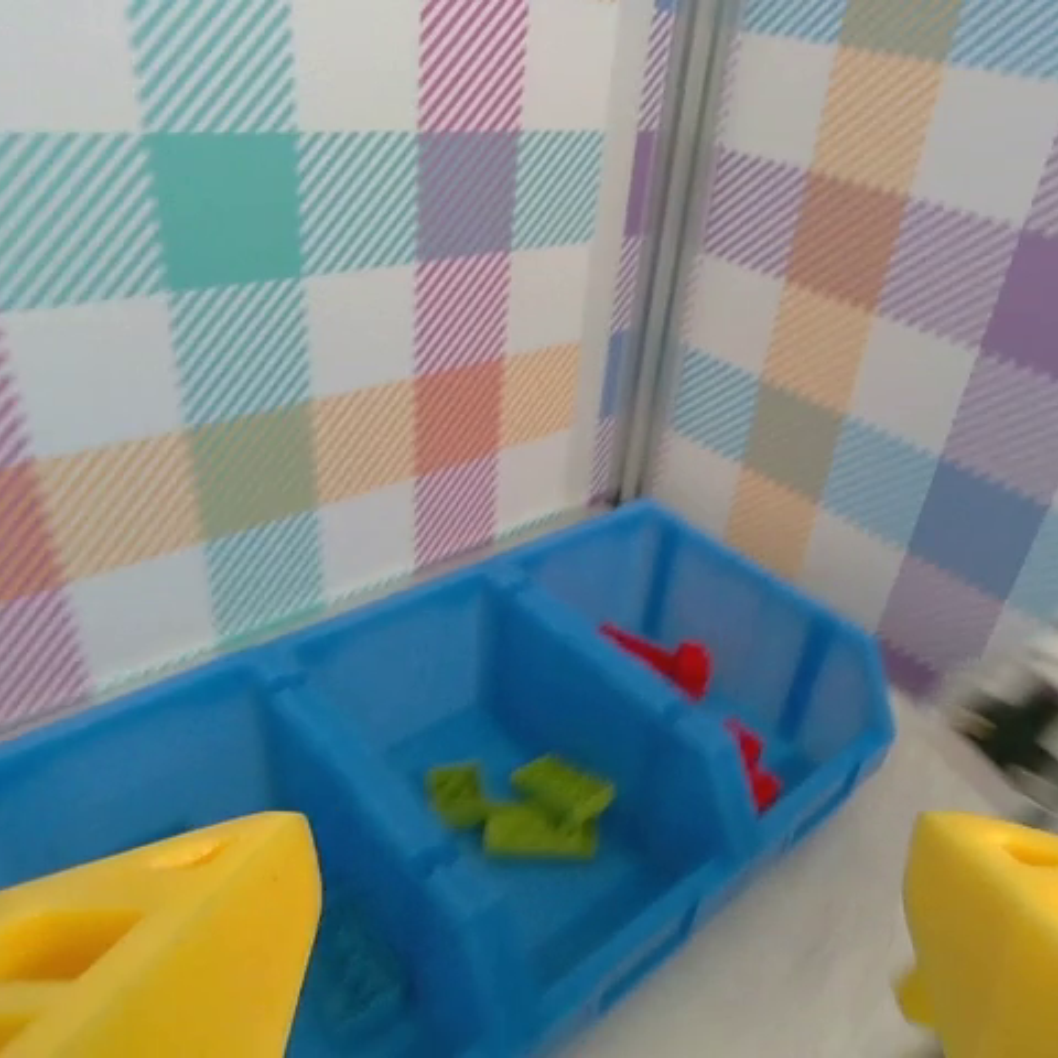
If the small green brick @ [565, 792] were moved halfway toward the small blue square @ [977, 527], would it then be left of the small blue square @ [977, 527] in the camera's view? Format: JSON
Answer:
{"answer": "yes"}
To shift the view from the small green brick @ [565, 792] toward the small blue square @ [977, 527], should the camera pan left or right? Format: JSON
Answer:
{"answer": "right"}
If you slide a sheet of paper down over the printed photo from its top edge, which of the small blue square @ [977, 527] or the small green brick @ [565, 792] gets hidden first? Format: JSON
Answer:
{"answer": "the small blue square"}
